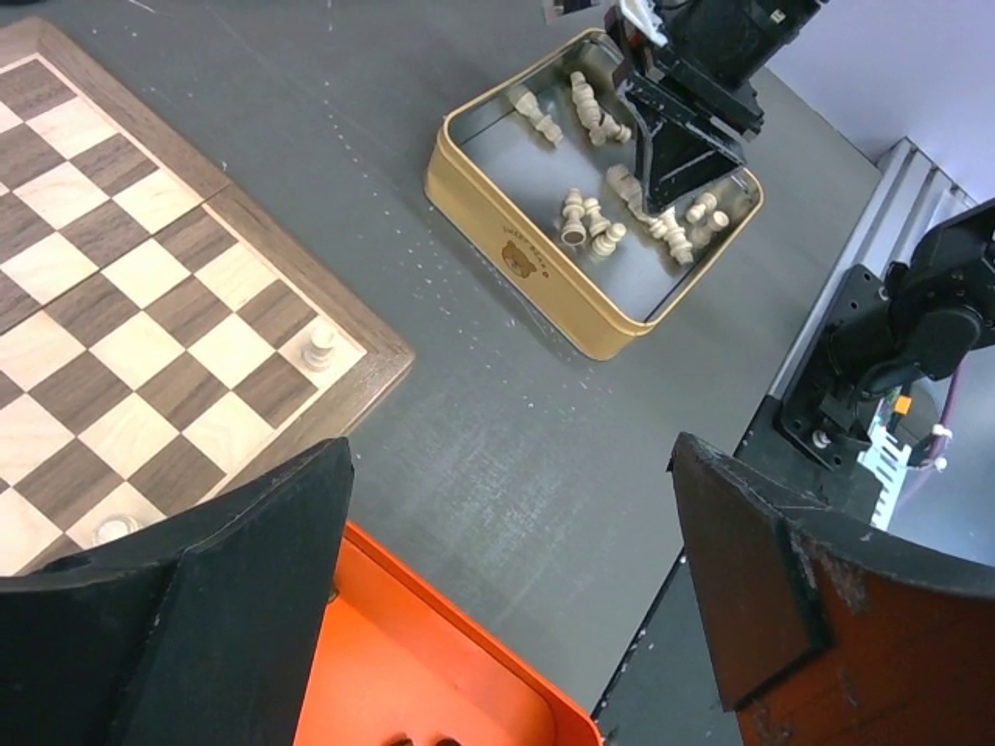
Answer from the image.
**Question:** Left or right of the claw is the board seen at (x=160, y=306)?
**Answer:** Left.

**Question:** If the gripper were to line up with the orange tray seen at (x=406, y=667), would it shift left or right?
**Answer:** Left.

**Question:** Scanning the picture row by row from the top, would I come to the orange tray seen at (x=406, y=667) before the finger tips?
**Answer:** No.

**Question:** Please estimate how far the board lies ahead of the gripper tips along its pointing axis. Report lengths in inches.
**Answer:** 5.5 inches.

